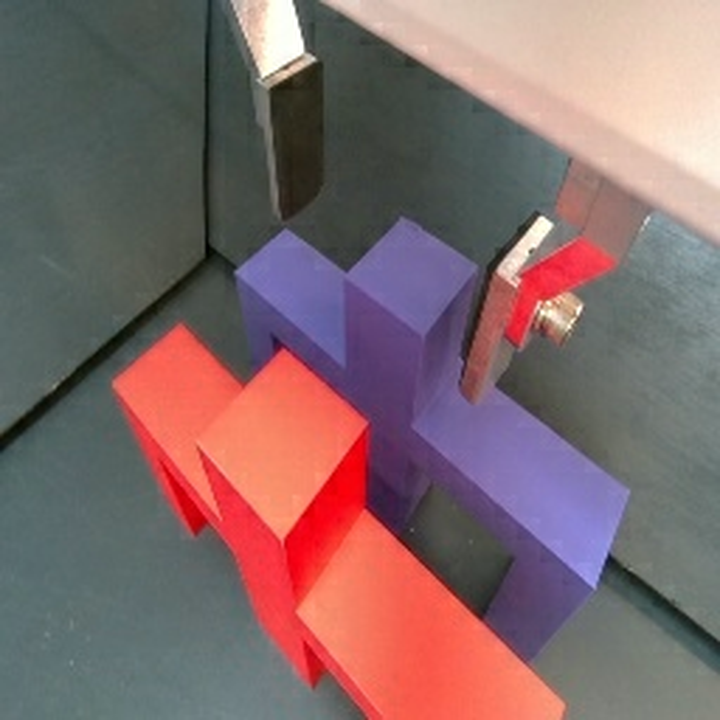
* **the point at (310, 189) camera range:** 5.5 inches
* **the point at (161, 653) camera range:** 6.9 inches
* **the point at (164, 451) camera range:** 5.7 inches
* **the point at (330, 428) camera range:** 4.3 inches
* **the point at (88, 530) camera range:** 7.9 inches
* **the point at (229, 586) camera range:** 7.5 inches
